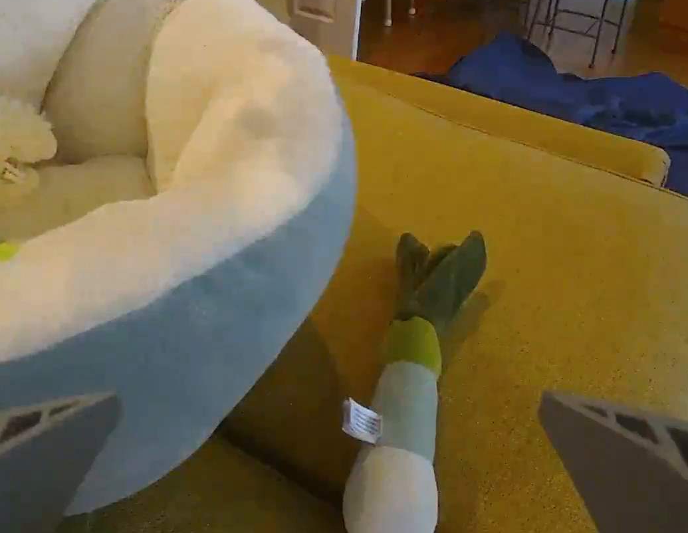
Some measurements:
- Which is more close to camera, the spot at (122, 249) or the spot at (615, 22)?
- The spot at (122, 249)
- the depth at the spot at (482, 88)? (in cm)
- 264.4 centimetres
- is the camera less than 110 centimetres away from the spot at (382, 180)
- Yes
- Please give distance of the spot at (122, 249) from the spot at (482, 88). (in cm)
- 260.5 centimetres
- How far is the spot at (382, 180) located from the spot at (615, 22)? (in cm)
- 360.0 centimetres
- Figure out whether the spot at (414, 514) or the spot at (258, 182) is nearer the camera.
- The spot at (258, 182)
